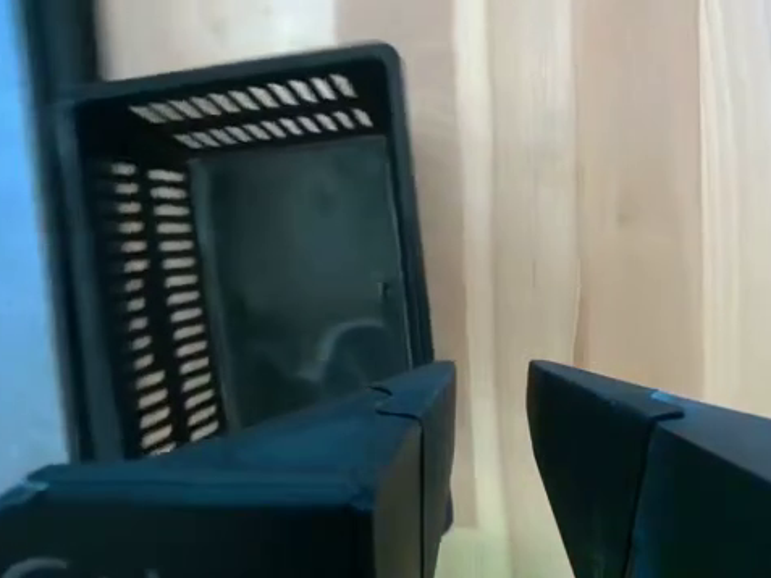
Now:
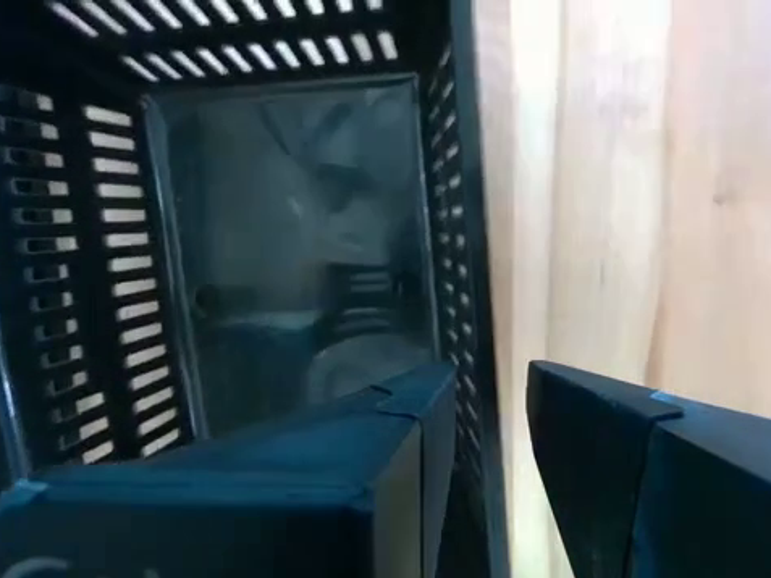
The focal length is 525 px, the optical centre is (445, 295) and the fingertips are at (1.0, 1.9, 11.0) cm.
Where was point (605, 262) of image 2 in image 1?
[536, 272]
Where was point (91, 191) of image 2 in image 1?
[155, 229]
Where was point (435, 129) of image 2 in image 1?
[400, 176]
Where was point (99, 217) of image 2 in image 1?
[161, 247]
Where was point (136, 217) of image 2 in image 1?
[186, 246]
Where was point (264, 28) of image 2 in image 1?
[274, 111]
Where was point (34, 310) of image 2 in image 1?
[119, 311]
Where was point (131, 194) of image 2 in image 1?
[182, 230]
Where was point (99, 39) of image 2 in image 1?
[161, 125]
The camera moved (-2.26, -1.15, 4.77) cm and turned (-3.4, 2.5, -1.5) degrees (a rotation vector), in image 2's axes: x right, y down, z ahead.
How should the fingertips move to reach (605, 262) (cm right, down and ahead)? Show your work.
Same point in image 1: (536, 272)
Lens distortion: small
With the camera's turn undone = (536, 272) rotated by (3.4, -2.5, 1.5) degrees = (514, 243)
Shift in x = 514 − 605 = -91 px
Pixels from centre = 514 − 445 = 69 px
Depth = (focal length × move right − pixels from centre × move ahead) ÷ shift = (525 × (-2.26) − 69 × 4.77) ÷ (-91) = (-1186.5 − 329.13) ÷ (-91) = -1515.63 ÷ (-91) = 16.7 cm
Right of the camera = (x − centre x) × depth ÷ focal length = (605 − 445) × 16.7 ÷ 525 = 5.1 cm
Down from the camera = (y − centre y) × depth ÷ focal length = (262 − 295) × 16.7 ÷ 525 = -1.0 cm
From the fingertips = (right, down, depth) − fingertips = (5.1, -1.0, 16.7) − (1.0, 1.9, 11.0) = (4.1, -2.9, 5.7) cm
Is that point where the fingertips would close? no
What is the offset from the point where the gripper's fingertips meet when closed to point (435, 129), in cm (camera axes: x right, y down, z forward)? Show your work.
Same point in image 1: (400, 176)
Lens distortion: small
With the camera's turn undone = (400, 176) rotated by (3.4, -2.5, 1.5) degrees = (380, 141)
Shift in x = 380 − 435 = -55 px
Pixels from centre = 380 − 445 = -65 px
Depth = (focal length × move right − pixels from centre × move ahead) ÷ shift = (525 × (-2.26) − (-65) × 4.77) ÷ (-55) = (-1186.5 − (-310.05)) ÷ (-55) = -876.45 ÷ (-55) = 15.9 cm
Right of the camera = (x − centre x) × depth ÷ focal length = (435 − 445) × 15.9 ÷ 525 = -0.3 cm
Down from the camera = (y − centre y) × depth ÷ focal length = (129 − 295) × 15.9 ÷ 525 = -5.0 cm
From the fingertips = (right, down, depth) − fingertips = (-0.3, -5.0, 15.9) − (1.0, 1.9, 11.0) = (-1.3, -6.9, 4.9) cm
Is that point where the fingertips would close? no
